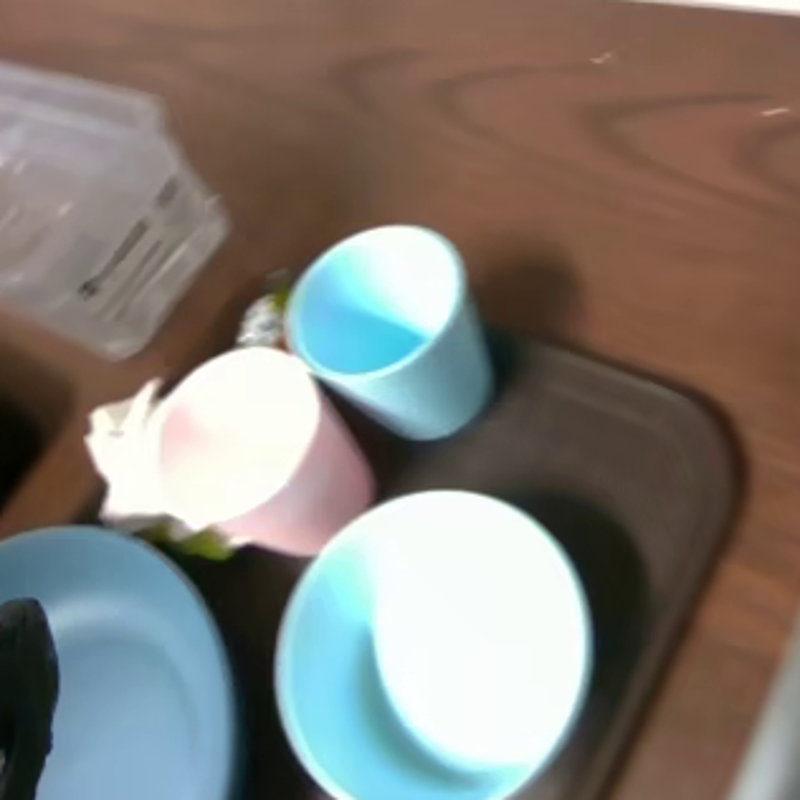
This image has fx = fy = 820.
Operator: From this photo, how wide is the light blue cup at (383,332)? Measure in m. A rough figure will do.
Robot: approximately 0.07 m
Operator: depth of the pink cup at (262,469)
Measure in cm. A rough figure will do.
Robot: approximately 33 cm
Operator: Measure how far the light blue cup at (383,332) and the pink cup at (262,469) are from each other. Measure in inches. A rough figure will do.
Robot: approximately 4 in
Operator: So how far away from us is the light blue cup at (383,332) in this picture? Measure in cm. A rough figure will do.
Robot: approximately 39 cm
